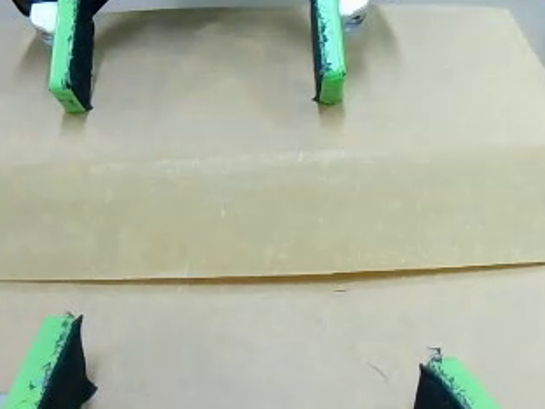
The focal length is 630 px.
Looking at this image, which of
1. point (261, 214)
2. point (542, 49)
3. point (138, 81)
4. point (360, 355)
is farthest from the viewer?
point (542, 49)

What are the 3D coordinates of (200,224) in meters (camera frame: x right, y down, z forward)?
(-0.021, 0.006, 0.186)

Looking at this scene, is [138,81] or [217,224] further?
[138,81]

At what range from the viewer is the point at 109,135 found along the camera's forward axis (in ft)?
0.698

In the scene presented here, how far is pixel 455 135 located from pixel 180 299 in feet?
0.354

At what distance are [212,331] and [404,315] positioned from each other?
0.050 m

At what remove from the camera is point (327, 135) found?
0.211 metres

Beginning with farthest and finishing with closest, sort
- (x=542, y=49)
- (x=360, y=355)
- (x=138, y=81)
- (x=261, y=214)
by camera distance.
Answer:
(x=542, y=49) → (x=138, y=81) → (x=261, y=214) → (x=360, y=355)

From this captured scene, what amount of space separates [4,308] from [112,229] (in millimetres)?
40

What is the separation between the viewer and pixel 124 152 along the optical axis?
0.207 m

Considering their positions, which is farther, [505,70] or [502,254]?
[505,70]

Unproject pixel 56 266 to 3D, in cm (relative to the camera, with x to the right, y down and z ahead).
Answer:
(-6.2, 1.8, 17.5)

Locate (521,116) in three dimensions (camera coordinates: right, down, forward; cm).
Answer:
(9.0, -3.1, 21.7)

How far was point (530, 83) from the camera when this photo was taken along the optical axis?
9.06 inches

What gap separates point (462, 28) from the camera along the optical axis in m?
0.255

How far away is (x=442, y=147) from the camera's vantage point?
206 mm

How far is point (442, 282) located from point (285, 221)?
0.049 m

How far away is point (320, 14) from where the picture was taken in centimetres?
21.1

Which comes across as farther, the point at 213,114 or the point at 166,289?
the point at 213,114

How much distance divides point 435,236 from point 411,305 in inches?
1.01

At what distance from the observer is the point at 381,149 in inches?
8.10

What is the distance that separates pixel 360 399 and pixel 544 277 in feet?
0.214

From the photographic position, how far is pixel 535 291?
166 mm
